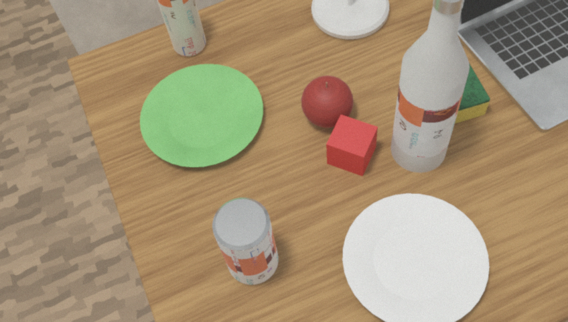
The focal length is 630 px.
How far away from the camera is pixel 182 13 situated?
918 millimetres

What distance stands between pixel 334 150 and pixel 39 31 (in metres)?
1.613

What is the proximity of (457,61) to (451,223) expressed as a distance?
0.744ft

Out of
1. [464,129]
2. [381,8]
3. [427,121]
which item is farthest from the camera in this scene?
[381,8]

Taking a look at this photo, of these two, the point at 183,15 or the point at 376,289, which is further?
the point at 183,15

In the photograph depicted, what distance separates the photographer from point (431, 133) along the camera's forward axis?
78.2 cm

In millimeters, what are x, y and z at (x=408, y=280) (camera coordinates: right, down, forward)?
(156, 149, 788)

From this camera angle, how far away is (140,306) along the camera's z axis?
5.298 ft

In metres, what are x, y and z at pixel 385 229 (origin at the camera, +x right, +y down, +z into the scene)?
(0.132, 0.089, 0.823)

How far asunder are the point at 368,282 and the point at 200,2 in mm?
841

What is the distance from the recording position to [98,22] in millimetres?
1323

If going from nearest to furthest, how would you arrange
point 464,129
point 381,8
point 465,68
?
point 465,68, point 464,129, point 381,8

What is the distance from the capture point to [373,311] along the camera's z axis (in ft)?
2.498

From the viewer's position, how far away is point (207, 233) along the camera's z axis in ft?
2.777

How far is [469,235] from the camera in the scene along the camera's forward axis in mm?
803

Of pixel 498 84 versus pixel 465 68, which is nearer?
pixel 465 68

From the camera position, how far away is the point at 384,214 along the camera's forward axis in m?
0.828

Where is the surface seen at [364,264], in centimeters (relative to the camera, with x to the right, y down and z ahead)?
(10.1, 13.0, 79.7)

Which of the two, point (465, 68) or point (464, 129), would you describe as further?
point (464, 129)

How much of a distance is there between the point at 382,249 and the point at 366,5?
1.338ft

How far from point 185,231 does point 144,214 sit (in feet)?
0.217

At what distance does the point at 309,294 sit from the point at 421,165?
9.02 inches

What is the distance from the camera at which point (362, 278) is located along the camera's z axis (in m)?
0.787
